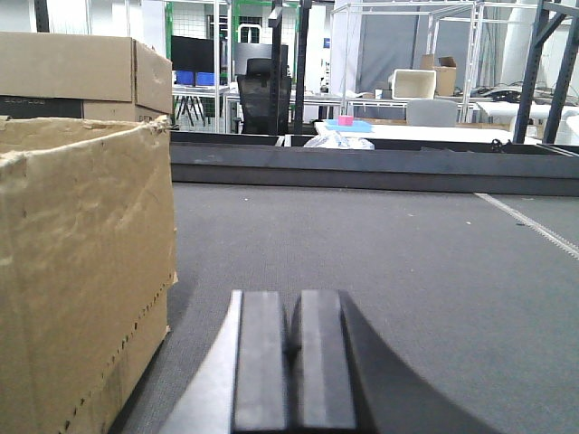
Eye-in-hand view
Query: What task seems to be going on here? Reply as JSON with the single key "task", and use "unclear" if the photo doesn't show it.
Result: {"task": "unclear"}
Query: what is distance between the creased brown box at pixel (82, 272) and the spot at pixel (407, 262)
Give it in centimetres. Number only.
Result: 45.5
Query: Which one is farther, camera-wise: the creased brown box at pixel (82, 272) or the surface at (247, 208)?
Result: surface at (247, 208)
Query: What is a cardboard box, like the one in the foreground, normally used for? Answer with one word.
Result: Storage
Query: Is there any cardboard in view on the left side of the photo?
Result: Yes, there is cardboard on the left side.
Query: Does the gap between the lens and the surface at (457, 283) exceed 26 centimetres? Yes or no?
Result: Yes.
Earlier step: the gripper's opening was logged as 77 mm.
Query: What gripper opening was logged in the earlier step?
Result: 77 mm
